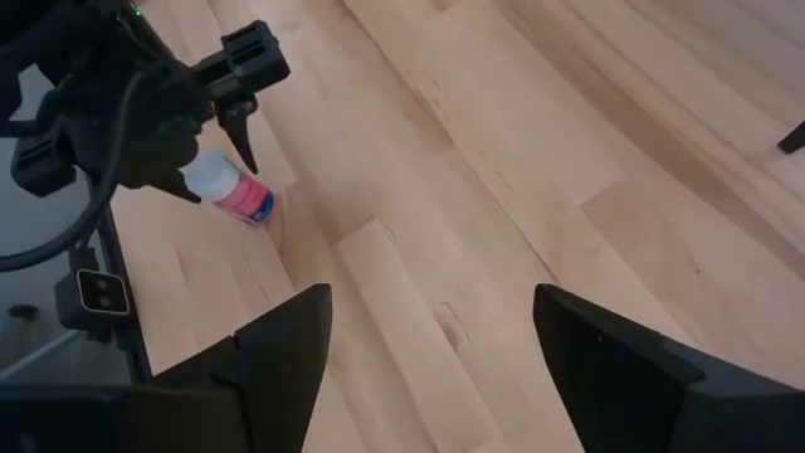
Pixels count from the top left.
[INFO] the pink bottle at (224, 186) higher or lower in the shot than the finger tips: Higher
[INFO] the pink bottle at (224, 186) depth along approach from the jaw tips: 0.215 m
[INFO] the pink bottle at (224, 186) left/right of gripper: Left
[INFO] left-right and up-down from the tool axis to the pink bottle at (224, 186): Left 0.149 m and down 0.025 m
